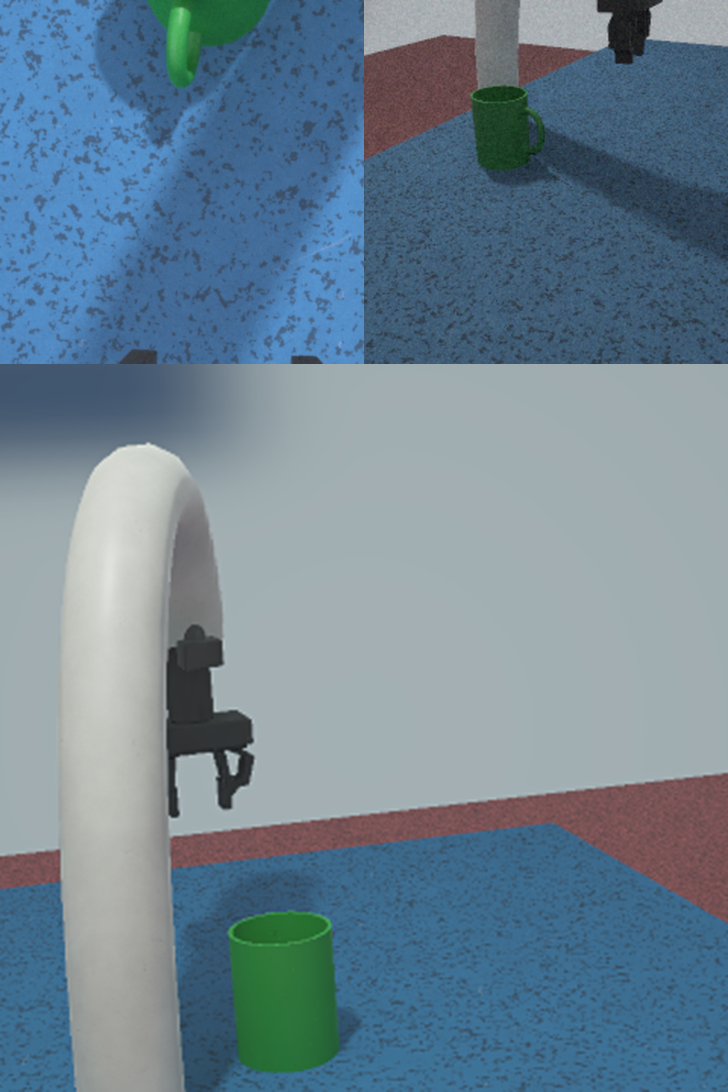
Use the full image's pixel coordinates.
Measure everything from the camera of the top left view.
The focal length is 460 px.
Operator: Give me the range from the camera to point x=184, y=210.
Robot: Roughly 0.305 m.
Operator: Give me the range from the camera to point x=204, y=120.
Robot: Roughly 0.301 m.
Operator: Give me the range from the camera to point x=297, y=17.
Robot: Roughly 0.291 m.
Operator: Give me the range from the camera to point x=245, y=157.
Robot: Roughly 0.299 m.
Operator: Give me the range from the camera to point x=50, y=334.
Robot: Roughly 0.319 m.
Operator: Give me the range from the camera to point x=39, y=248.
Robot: Roughly 0.317 m.
